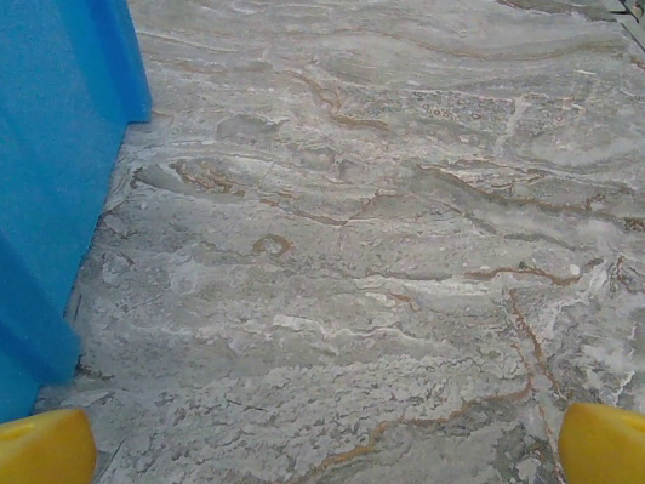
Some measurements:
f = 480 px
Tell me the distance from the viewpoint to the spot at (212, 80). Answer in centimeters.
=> 26.7 cm
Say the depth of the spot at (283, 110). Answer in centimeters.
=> 25.2 cm
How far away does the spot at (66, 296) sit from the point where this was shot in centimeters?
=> 16.8 cm
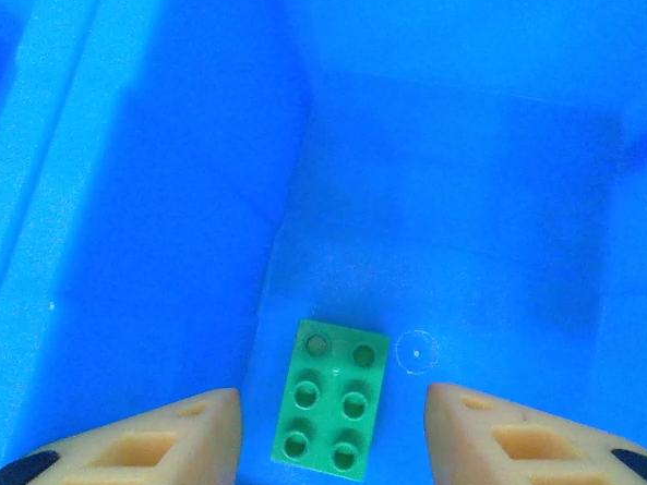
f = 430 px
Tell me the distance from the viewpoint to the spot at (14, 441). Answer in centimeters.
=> 6.3 cm
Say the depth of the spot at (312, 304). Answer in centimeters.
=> 16.9 cm
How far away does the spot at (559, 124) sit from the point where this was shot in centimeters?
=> 17.2 cm
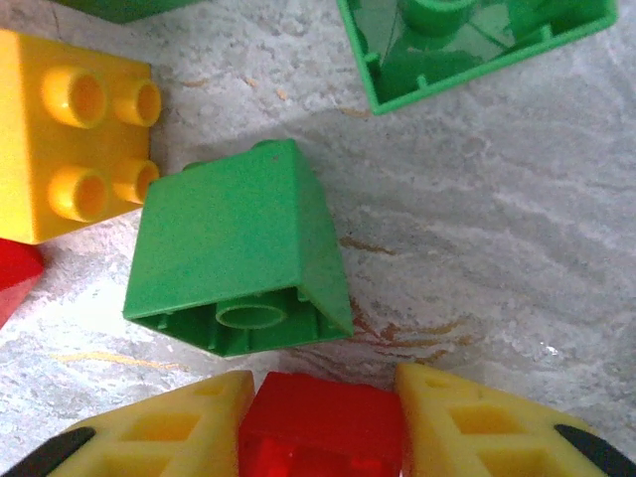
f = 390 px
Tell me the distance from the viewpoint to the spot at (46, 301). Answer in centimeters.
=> 10.6 cm
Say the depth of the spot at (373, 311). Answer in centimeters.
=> 8.9 cm
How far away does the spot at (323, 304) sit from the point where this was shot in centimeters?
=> 6.5 cm
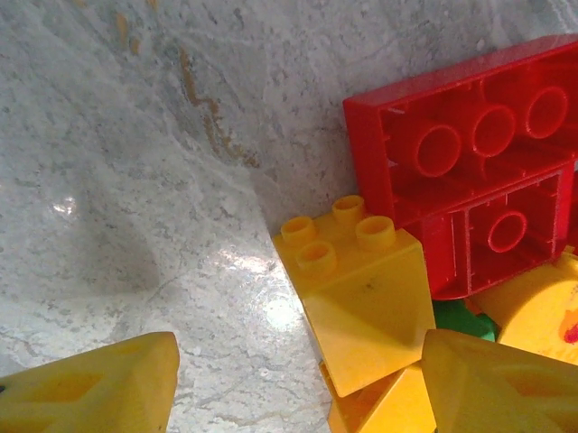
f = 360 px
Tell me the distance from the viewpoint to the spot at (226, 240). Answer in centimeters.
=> 10.4 cm
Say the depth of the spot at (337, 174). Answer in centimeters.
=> 10.5 cm
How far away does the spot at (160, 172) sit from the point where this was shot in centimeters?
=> 9.2 cm
